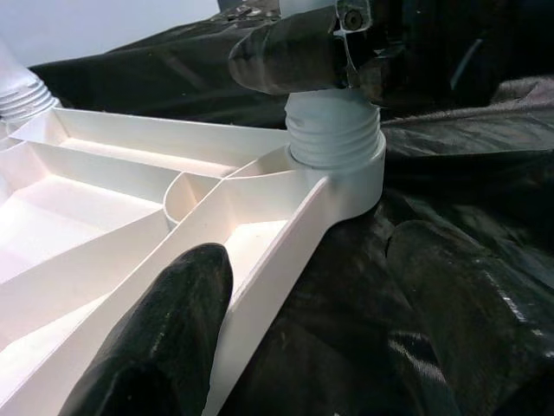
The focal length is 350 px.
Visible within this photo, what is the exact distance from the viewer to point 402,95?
10.7 cm

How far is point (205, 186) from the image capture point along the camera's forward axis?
0.598 ft

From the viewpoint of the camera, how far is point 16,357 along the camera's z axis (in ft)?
0.467

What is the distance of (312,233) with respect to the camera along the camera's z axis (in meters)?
0.156

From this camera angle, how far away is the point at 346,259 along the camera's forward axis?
0.161 m

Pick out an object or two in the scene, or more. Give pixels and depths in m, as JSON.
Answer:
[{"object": "corner socket", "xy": [346, 165], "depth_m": 0.163}]

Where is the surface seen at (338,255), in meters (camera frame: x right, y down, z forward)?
(0.028, 0.023, 0.164)

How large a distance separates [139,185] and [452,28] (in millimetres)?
185

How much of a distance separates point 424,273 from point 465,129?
17.3 cm

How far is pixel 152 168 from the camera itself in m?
0.202

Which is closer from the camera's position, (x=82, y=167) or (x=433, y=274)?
(x=433, y=274)

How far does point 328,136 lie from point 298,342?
87 mm

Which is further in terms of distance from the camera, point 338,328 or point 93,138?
point 93,138

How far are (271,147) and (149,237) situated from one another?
0.084m

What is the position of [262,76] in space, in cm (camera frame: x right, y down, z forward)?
(-0.6, -5.0, 13.6)

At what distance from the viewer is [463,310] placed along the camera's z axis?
0.066 m

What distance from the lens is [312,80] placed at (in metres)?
0.123

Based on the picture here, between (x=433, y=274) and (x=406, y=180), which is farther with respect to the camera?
(x=406, y=180)
